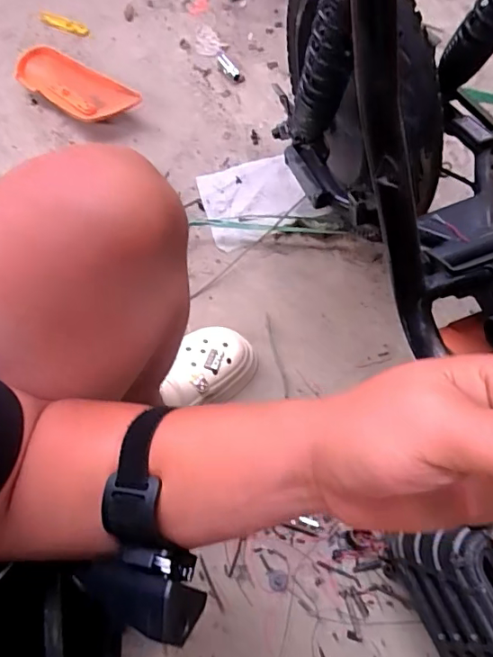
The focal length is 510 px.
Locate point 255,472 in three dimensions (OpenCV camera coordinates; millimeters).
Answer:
(4, 71, 251)

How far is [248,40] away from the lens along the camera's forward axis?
1.078 m

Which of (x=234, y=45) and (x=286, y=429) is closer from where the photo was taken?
(x=286, y=429)

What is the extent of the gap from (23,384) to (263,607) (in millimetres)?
502

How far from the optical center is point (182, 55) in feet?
3.545

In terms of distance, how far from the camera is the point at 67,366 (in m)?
0.345

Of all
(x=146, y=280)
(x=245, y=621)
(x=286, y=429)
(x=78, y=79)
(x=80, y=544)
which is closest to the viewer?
(x=286, y=429)

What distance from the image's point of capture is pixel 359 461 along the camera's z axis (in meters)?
0.207

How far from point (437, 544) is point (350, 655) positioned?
0.237m

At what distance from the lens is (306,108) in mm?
555

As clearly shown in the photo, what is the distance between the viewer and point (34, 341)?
0.334 meters

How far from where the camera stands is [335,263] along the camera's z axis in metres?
0.878

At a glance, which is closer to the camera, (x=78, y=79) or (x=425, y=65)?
(x=425, y=65)

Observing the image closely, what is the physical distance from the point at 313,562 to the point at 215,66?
94.6cm

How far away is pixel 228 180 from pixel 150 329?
640 millimetres

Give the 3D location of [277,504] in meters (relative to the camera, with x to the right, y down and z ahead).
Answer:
(0.015, 0.087, 0.251)

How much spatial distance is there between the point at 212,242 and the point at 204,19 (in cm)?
56.7

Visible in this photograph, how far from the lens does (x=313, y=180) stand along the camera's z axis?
0.615 m

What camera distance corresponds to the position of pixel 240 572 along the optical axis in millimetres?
694

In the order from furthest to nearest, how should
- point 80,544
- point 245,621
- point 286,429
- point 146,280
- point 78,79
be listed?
point 78,79
point 245,621
point 146,280
point 80,544
point 286,429

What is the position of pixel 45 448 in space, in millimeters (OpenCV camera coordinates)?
(-124, 74, 314)

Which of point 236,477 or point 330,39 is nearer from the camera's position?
point 236,477

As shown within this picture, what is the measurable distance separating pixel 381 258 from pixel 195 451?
2.257 feet
